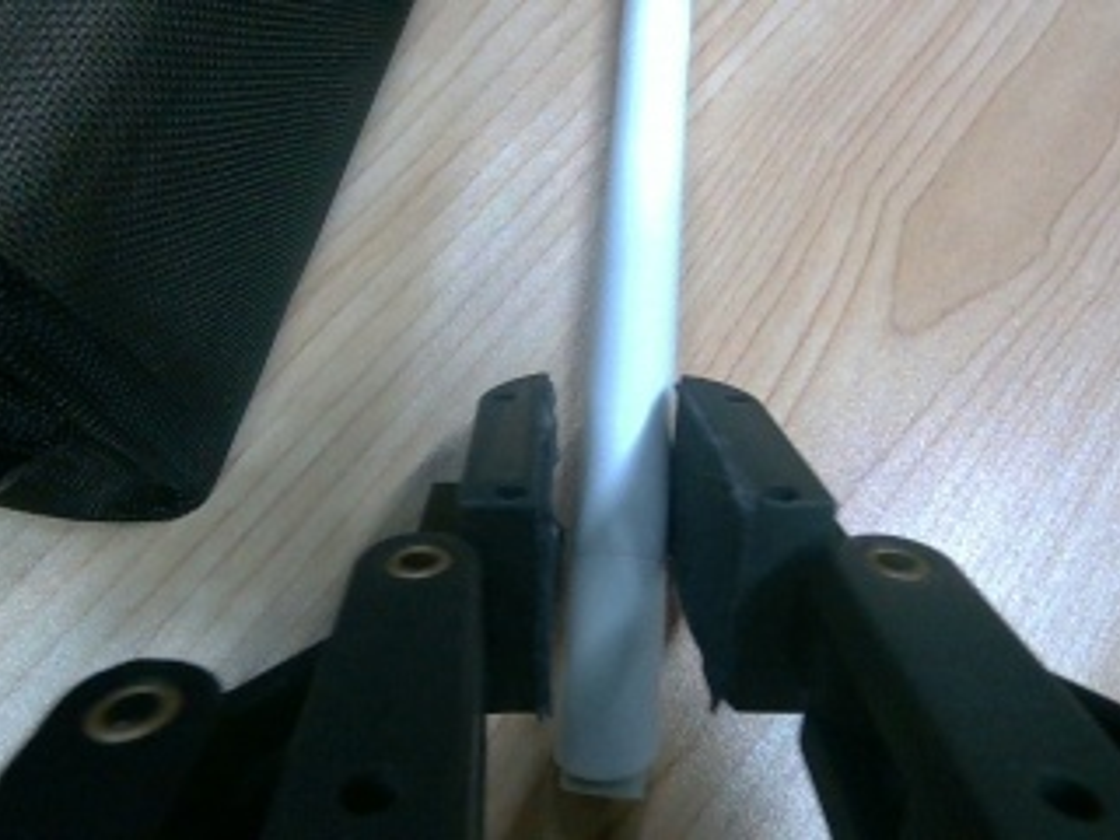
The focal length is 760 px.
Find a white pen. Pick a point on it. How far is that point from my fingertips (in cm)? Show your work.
Where the fingertips would meet: at (607, 471), depth ≈ 11.4 cm
White pen: at (635, 351), depth ≈ 9.9 cm
Forward = object depth − fingertip depth = 9.9 − 11.4 = -1.5 cm
Right of the fingertips ≈ 0.2 cm
Down from the fingertips ≈ -1.6 cm
Total distance = √(forward² + right² + down²) = √((-1.5)² + 0.2² + (-1.6)²) = 2.2 cm
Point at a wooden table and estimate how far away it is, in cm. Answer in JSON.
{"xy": [1027, 264], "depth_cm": 13.0}
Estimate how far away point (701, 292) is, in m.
0.126
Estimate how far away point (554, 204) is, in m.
0.132
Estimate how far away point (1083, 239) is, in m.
0.132
